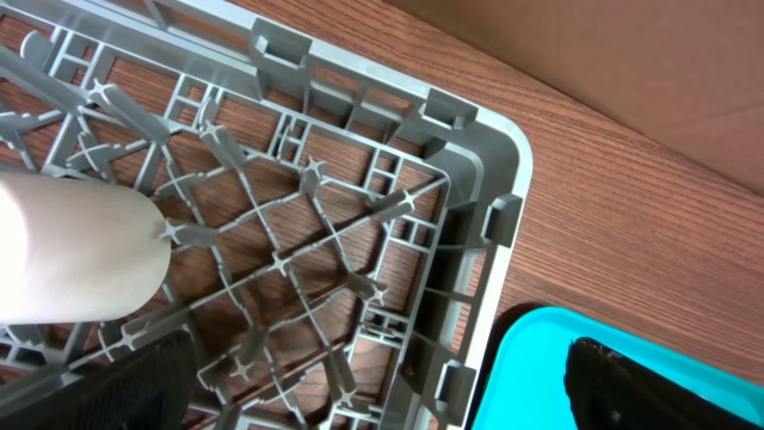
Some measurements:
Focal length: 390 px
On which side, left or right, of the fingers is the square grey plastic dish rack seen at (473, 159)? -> Right.
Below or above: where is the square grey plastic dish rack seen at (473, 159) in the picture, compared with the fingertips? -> Above.
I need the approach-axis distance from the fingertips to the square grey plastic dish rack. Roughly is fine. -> Around 0.17 m.
